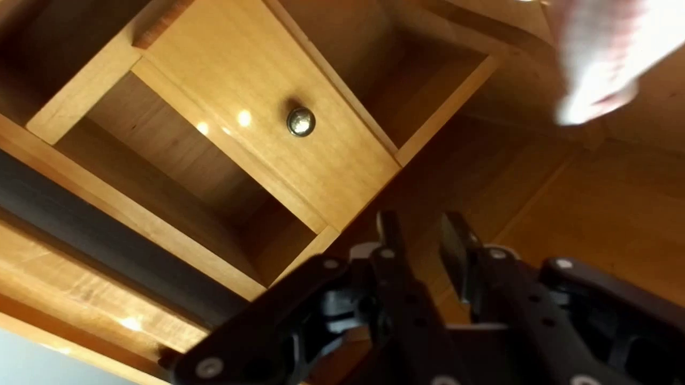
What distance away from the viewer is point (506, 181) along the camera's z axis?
0.410 meters

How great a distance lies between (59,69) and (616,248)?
0.499m

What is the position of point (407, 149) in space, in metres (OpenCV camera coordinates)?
(0.059, -0.042, 0.373)

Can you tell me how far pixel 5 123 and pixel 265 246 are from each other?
0.767 feet

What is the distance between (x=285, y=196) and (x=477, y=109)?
0.280 m

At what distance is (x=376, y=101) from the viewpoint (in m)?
0.462

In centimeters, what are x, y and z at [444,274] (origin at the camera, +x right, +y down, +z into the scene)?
(9.8, 7.9, 38.4)

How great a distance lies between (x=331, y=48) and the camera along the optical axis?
461 millimetres

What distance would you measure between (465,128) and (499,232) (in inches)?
6.65

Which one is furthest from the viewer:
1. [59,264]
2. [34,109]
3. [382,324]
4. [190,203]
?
[190,203]

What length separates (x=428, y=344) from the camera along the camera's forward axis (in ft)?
0.258

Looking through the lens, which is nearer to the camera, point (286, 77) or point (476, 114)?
point (286, 77)

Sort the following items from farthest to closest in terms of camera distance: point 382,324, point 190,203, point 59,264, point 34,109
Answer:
point 190,203
point 34,109
point 59,264
point 382,324

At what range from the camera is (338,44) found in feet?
1.519

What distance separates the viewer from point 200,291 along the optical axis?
32.0 centimetres

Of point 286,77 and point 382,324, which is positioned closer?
point 382,324

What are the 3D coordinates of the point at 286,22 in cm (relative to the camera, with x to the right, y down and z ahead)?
(-4.1, -12.0, 27.5)

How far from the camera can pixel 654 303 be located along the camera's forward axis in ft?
0.331

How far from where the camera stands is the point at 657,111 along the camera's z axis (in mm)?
307

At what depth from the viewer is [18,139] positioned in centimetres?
24.6

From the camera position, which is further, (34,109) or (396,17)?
(396,17)

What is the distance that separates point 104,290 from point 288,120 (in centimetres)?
16.1

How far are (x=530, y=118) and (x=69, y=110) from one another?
1.339ft
